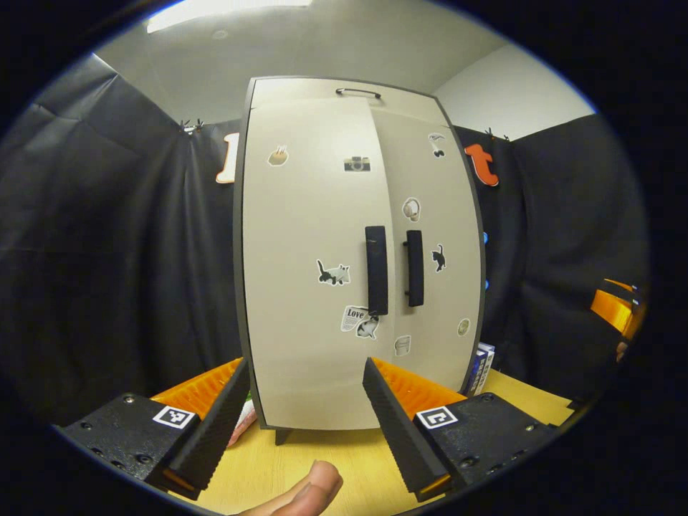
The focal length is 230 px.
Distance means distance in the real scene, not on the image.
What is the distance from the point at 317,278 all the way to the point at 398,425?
0.636 feet

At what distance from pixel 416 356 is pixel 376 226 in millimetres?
238

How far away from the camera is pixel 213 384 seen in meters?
0.09

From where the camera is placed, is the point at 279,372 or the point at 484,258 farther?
the point at 484,258

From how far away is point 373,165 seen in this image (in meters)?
0.26

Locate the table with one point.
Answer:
[344, 459]

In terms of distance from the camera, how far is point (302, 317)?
0.24 metres

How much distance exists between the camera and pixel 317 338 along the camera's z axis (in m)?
0.24

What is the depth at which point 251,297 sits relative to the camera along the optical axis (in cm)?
23.9

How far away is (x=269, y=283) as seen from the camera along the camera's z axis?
24.2 centimetres

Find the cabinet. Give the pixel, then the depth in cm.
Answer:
(352, 259), 25.2 cm

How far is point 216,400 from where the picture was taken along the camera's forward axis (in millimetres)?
74

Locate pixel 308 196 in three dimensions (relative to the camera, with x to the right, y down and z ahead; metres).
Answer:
(-0.039, -0.081, 0.252)

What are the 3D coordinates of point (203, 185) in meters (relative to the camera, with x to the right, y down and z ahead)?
(-0.417, -0.259, 0.570)

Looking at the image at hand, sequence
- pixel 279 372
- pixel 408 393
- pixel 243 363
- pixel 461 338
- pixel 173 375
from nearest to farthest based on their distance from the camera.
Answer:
pixel 408 393 < pixel 243 363 < pixel 279 372 < pixel 461 338 < pixel 173 375

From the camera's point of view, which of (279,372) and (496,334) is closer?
(279,372)

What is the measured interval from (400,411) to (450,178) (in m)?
0.37

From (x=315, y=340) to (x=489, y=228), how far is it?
841 mm

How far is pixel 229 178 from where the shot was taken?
23.17 inches
